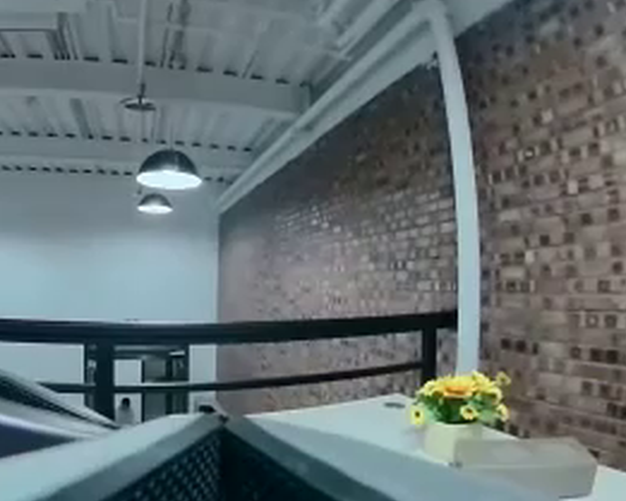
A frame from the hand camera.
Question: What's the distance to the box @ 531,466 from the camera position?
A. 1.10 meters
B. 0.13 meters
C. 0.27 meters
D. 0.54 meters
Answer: D

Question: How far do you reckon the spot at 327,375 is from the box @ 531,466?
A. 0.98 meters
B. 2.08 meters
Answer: A

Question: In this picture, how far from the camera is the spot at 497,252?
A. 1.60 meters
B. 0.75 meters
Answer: A

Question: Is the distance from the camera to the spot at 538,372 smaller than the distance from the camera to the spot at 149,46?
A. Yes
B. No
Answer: A

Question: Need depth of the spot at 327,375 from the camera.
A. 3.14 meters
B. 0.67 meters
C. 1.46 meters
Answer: C

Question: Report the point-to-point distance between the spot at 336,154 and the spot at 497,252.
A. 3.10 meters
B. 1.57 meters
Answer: B

